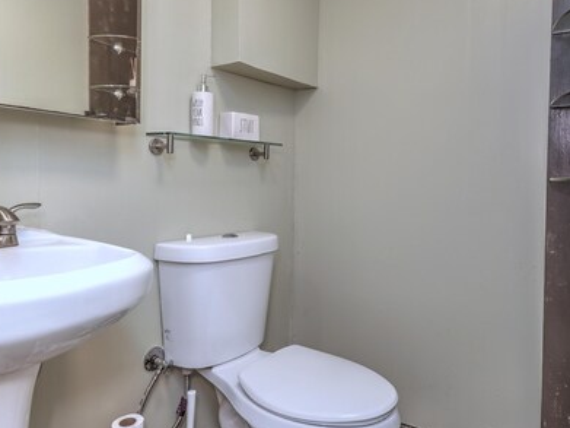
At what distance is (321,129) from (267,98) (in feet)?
0.82

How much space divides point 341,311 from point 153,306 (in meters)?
0.71

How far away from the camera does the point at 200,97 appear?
131 cm

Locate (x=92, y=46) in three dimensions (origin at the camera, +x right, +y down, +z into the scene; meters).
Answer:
(-0.48, -0.43, 1.10)

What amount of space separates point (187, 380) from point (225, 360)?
16 cm

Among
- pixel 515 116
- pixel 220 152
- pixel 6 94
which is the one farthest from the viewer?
pixel 220 152

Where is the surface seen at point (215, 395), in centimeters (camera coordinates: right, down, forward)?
(-23, 62, 152)

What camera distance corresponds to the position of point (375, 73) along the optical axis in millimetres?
1475

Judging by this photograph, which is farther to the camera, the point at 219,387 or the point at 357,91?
the point at 357,91

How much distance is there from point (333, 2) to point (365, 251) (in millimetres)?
1016

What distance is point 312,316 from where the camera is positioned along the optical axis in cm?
174

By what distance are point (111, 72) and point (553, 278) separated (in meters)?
1.39

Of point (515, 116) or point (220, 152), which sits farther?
point (220, 152)

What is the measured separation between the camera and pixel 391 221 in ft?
4.85

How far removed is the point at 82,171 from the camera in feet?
3.74

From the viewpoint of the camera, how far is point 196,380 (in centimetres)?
145

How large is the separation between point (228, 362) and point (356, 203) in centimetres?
71

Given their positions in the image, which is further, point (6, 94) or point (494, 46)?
point (494, 46)

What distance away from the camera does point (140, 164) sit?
49.2 inches

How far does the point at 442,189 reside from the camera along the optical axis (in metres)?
1.34

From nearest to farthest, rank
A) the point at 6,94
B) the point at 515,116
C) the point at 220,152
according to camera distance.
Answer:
the point at 6,94 < the point at 515,116 < the point at 220,152

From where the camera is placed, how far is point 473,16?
1.23 m

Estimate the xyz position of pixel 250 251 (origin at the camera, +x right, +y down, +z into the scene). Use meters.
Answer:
(-0.10, 0.11, 1.32)
